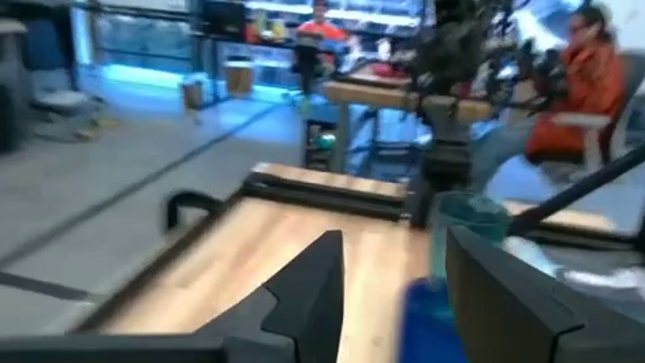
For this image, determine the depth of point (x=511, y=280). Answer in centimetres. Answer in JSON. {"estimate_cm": 7.4}
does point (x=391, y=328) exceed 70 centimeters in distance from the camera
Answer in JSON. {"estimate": false}
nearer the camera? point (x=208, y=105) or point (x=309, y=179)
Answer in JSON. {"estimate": "point (x=309, y=179)"}
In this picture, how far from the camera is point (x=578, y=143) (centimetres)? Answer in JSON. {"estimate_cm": 234.6}
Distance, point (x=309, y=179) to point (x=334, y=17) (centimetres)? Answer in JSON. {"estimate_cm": 361.4}
